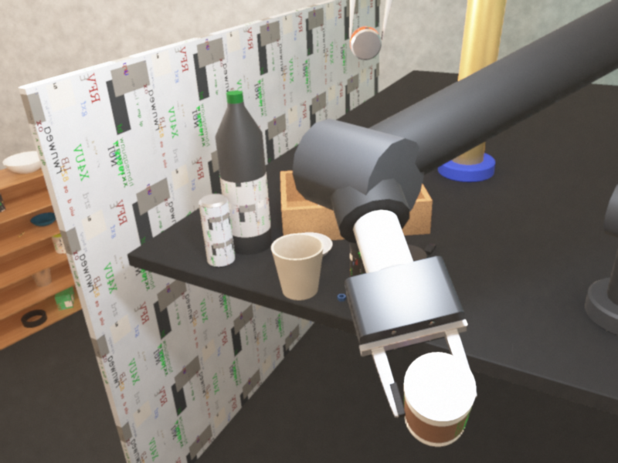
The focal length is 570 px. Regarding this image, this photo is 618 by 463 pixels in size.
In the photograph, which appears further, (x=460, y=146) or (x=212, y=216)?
(x=212, y=216)

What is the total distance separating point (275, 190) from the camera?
1.382 meters

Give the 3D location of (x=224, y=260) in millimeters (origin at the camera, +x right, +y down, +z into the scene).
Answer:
(-160, 55, 1073)

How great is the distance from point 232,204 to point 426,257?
373 mm

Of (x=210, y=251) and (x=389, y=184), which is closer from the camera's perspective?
(x=389, y=184)

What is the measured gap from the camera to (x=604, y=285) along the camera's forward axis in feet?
3.006

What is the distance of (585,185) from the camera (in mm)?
1333

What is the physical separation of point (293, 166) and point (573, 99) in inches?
65.33

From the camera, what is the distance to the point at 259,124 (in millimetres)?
1763

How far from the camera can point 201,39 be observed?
57.07 inches

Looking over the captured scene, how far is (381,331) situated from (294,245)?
52.8 centimetres

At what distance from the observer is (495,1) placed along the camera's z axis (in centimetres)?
119.5

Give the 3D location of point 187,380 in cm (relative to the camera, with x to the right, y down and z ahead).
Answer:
(-36.4, 44.5, 169.5)

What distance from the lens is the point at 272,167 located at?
1.520 m

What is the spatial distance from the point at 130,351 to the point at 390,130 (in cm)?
109.3

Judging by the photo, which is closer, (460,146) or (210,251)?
(460,146)

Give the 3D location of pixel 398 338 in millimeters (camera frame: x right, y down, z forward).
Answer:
(79, 95, 501)

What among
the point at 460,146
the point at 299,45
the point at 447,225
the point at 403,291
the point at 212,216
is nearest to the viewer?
the point at 403,291

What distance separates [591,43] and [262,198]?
0.622m

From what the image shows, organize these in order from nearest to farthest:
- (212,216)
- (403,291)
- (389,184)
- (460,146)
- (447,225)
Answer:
1. (403,291)
2. (389,184)
3. (460,146)
4. (212,216)
5. (447,225)

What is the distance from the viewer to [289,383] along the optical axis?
2118 millimetres

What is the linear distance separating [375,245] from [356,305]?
68 millimetres

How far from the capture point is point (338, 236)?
1.154m
